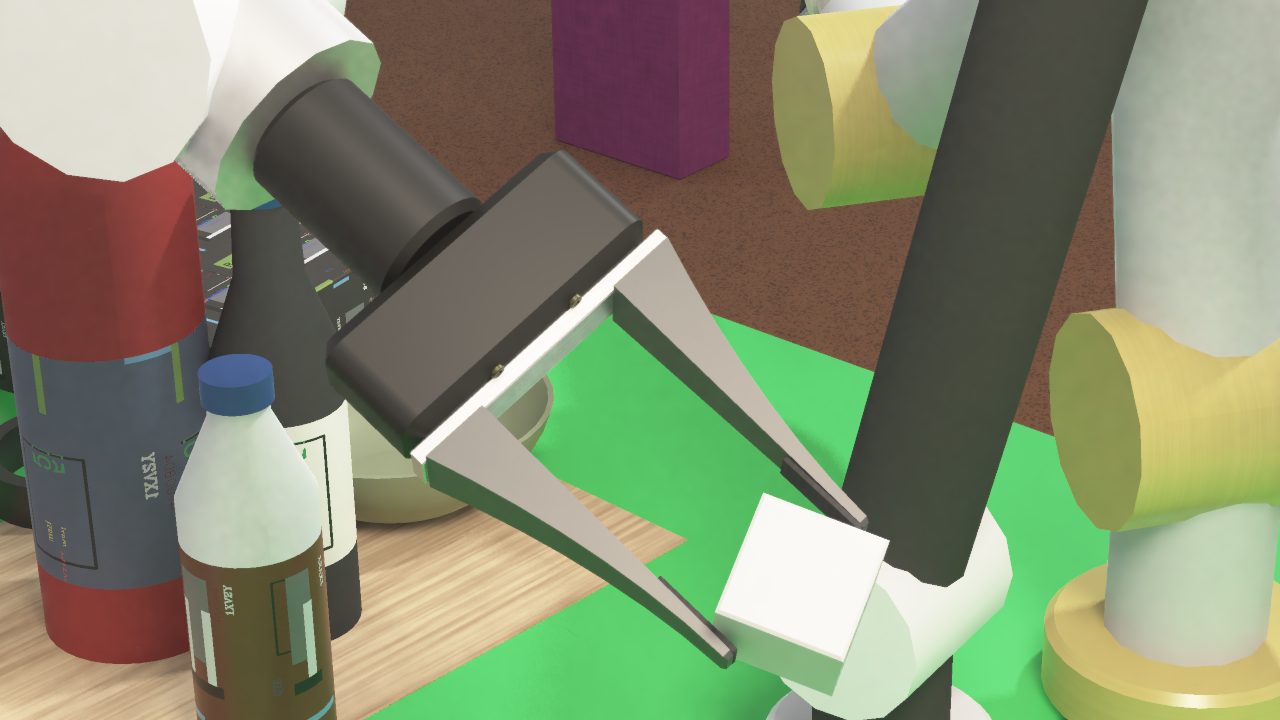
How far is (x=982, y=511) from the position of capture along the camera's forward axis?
1.05m

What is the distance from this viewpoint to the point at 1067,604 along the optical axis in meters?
1.21

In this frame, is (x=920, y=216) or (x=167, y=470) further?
(x=167, y=470)

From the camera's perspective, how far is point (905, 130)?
1262mm

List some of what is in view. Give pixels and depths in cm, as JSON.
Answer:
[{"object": "cube", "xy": [798, 593], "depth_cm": 81.1}]

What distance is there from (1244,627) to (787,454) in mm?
393

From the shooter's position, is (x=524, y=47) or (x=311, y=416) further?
(x=524, y=47)

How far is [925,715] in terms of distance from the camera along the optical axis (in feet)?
3.59

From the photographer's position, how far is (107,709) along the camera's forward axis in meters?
1.21

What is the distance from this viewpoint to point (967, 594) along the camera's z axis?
1078 mm

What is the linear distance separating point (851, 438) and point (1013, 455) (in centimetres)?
8.5

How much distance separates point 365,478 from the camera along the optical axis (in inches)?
50.79

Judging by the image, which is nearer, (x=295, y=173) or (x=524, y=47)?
(x=295, y=173)

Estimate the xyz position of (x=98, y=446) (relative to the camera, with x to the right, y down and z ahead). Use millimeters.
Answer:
(-238, 38, 1189)

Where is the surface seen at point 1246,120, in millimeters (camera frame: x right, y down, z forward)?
(241, -95, 1079)

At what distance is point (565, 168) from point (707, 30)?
292.4 cm

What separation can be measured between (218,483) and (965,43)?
379 millimetres

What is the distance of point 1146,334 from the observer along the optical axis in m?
1.11
